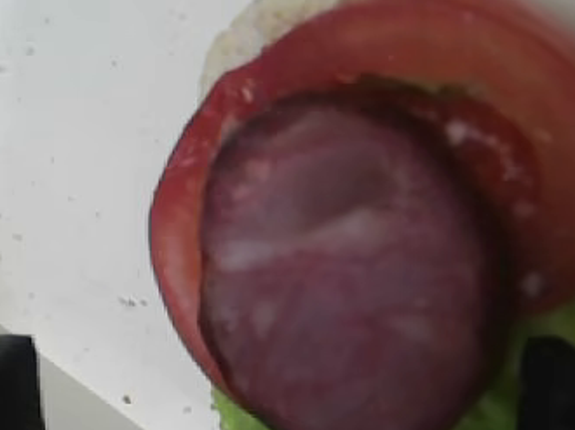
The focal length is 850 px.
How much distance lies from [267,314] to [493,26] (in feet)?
0.194

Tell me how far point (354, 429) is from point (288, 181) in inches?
1.65

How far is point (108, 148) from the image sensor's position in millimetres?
212

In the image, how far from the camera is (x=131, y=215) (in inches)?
8.51

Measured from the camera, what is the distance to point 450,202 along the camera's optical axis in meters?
0.128

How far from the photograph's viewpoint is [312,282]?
5.45 inches

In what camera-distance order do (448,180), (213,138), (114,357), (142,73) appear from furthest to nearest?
(114,357)
(142,73)
(213,138)
(448,180)

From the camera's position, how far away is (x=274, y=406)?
14.9 cm

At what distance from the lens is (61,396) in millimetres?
256

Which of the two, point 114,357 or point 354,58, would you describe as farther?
point 114,357

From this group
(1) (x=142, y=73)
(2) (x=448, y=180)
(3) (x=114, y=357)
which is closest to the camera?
(2) (x=448, y=180)

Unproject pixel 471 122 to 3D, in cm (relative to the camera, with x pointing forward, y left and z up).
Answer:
(13.1, -2.8, 1.4)

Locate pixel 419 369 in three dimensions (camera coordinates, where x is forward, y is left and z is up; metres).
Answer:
(0.135, -0.021, -0.024)

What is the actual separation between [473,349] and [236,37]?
0.074 meters

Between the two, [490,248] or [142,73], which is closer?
[490,248]

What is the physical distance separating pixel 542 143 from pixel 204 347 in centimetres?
7.4

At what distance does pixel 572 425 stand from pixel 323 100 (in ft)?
0.198

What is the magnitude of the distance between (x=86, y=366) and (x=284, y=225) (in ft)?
0.448

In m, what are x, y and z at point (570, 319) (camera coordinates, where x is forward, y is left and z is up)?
(0.140, -0.046, -0.017)

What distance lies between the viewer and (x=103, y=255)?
0.229 m

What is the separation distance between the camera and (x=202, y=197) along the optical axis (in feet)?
0.483

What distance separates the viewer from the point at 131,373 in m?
0.242

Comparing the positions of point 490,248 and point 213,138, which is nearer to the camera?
point 490,248
